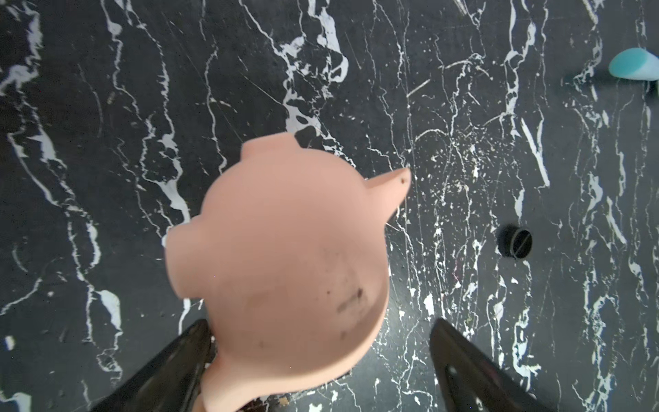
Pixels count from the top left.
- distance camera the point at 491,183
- Estimated at 0.231 m.
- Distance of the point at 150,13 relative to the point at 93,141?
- I get 0.083 m.
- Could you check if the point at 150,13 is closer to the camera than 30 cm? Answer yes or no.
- Yes
